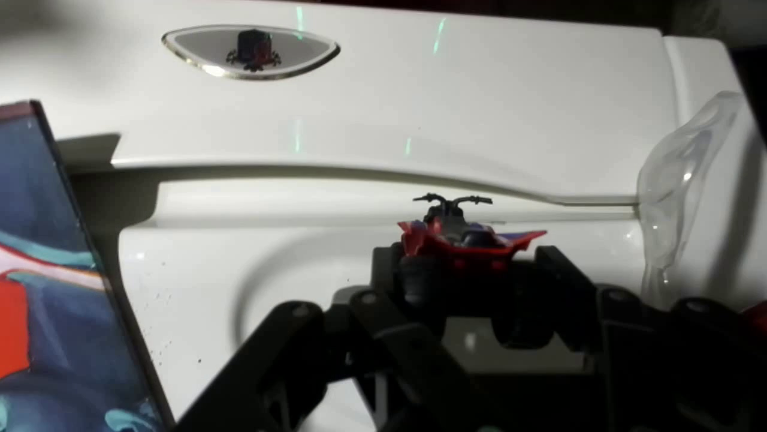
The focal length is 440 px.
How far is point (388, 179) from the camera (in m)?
0.241
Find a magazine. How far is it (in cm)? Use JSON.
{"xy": [54, 204], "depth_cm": 19.0}
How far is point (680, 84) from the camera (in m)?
0.296
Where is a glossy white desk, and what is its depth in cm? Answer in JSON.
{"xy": [509, 107], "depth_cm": 26.0}
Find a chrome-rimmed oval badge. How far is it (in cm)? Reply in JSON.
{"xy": [287, 55], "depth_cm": 24.7}
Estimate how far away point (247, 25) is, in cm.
25.0
